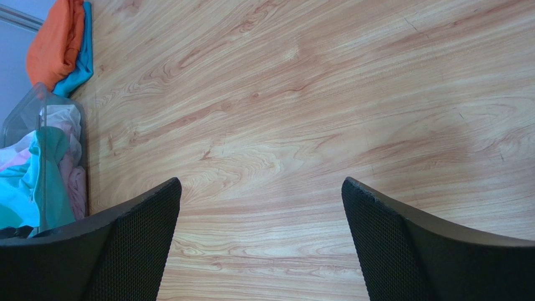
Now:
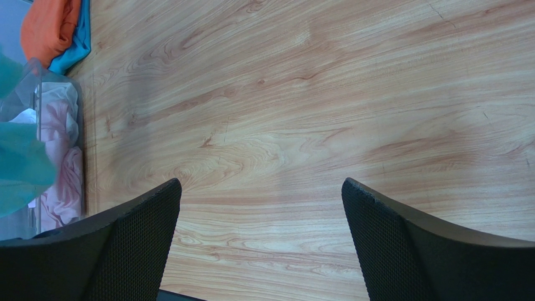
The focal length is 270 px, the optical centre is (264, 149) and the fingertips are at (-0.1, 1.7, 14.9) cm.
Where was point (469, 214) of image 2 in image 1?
[454, 209]
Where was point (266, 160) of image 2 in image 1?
[263, 169]
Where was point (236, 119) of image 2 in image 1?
[233, 132]
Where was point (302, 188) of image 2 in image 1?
[298, 193]
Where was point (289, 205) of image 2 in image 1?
[287, 211]
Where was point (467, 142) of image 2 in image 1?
[446, 142]
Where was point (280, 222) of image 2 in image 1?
[278, 228]
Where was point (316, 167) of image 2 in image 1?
[310, 173]
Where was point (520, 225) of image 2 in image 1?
[500, 216]
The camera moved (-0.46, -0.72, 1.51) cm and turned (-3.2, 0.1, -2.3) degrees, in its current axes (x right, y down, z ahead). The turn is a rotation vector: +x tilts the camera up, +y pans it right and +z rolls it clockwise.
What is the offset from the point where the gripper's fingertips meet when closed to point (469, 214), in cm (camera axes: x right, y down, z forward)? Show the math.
Same point in image 1: (454, 209)
Lens distortion: small
Corrected for the turn = (454, 209) rotated by (3.2, -0.1, 2.3) degrees = (449, 201)
Shift in x = 449 − 469 = -20 px
Pixels from centre = 449 − 264 = 185 px
Depth = (focal length × move right − pixels from centre × move ahead) ÷ shift = (270 × (-0.46) − 185 × 1.51) ÷ (-20) = (-124.2 − 279.35) ÷ (-20) = -403.55 ÷ (-20) = 20.2 cm
Right of the camera ≈ 15.6 cm
Down from the camera ≈ 4.9 cm
Offset = (right, down, depth) − fingertips = (15.6, 4.9, 20.2) − (-0.1, 1.7, 14.9) = (15.7, 3.2, 5.3) cm
If I closed now, would that point be between the fingertips? no
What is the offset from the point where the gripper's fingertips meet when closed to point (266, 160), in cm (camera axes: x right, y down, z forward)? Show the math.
Same point in image 1: (263, 169)
Lens distortion: small
Corrected for the turn = (263, 169) rotated by (3.2, -0.1, 2.3) degrees = (262, 154)
Shift in y = 154 − 160 = -6 px, too small to triangulate
Estimated depth ≈ 30.5 cm
Right of the camera = (x − centre x) × depth ÷ focal length = (266 − 264) × 30.5 ÷ 270 = 0.2 cm
Down from the camera = (y − centre y) × depth ÷ focal length = (160 − 149) × 30.5 ÷ 270 = 1.2 cm
Offset = (right, down, depth) − fingertips = (0.2, 1.2, 30.5) − (-0.1, 1.7, 14.9) = (0.3, -0.5, 15.6) cm
If I closed now, would that point be between the fingertips? no
